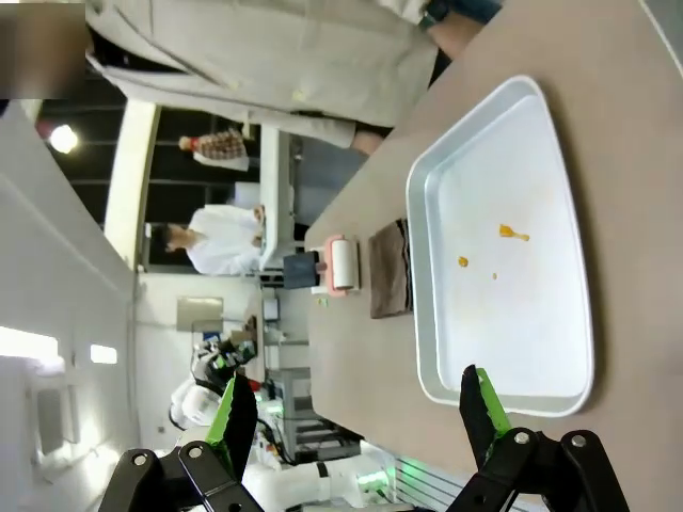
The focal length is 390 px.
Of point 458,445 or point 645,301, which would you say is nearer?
point 645,301

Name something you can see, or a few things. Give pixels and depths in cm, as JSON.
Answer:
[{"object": "tray", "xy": [502, 353], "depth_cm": 42.6}]

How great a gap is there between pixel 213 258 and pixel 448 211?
2.109 metres

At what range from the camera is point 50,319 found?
8.219 ft

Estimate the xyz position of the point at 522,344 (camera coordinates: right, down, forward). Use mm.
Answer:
(201, 89, 395)

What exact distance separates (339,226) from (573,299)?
0.714m

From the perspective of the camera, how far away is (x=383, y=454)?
3.217 feet

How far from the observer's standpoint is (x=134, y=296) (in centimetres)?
507.1

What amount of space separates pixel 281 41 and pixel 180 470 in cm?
65.3

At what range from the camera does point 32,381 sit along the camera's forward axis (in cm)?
208.0

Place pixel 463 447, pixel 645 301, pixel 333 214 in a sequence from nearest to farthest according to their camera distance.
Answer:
pixel 645 301, pixel 463 447, pixel 333 214

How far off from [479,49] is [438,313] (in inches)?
15.09

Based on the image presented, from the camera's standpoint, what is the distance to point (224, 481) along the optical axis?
0.087 metres

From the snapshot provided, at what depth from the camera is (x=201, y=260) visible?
2422mm

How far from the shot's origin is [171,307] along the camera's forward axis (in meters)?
5.241

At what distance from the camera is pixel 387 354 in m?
0.721

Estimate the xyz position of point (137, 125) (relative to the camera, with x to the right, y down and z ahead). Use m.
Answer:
(-3.191, -2.166, 5.283)

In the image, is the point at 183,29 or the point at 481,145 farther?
the point at 183,29
